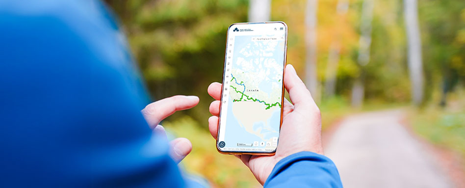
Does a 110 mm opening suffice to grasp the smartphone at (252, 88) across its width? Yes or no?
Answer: yes
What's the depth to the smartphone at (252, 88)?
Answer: 55.3 cm
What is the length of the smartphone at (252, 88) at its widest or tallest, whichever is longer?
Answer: 15.8 cm
